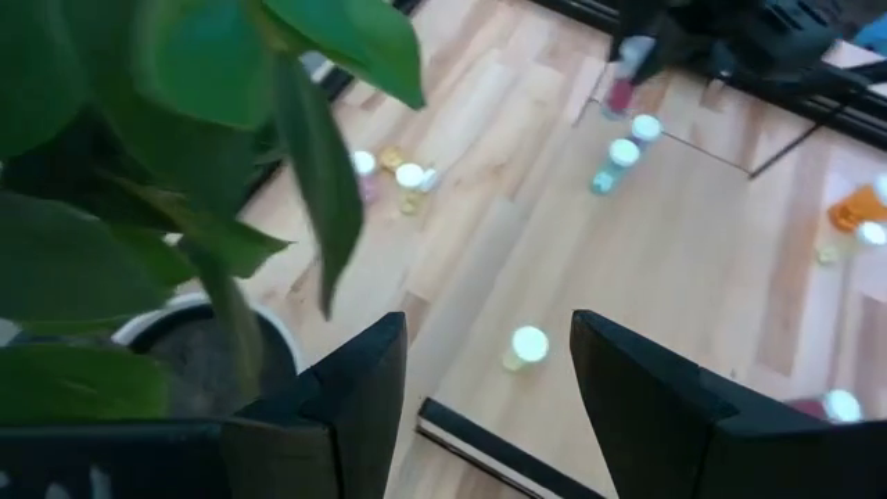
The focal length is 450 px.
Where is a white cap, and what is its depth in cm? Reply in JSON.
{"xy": [528, 338], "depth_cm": 33.3}
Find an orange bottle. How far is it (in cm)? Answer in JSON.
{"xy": [861, 208], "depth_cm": 49.7}
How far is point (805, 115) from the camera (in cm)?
59.7
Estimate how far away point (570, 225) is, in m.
0.45
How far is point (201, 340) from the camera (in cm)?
30.1
